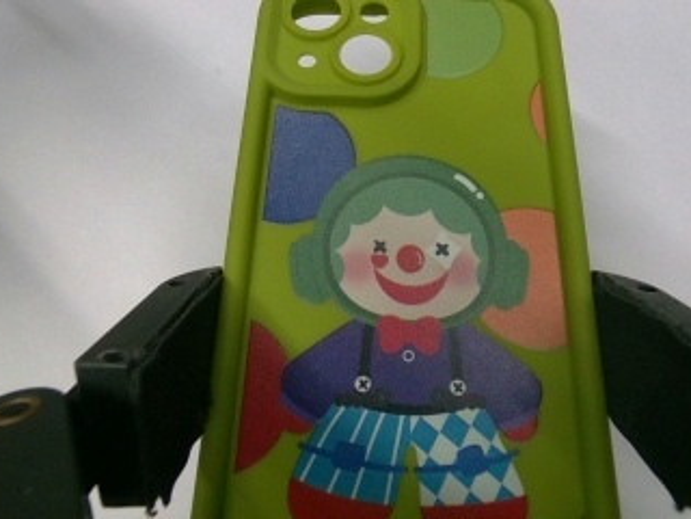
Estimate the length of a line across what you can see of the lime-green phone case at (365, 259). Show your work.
Physical size ≈ 6.6 cm
Opposite edges: (225, 259), (588, 259)
Size in the image = 588 − 225 = 363 px
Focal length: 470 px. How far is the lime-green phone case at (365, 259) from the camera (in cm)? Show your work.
Depth = focal length × physical size / size in the image = 470 × 6.6 / 363 = 8.5 cm
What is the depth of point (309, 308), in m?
0.08
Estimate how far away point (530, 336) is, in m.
0.08
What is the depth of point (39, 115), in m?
0.19
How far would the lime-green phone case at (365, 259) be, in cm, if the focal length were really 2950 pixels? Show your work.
Depth = focal length × physical size / size in the image = 2950 × 6.6 / 363 = 53.6 cm
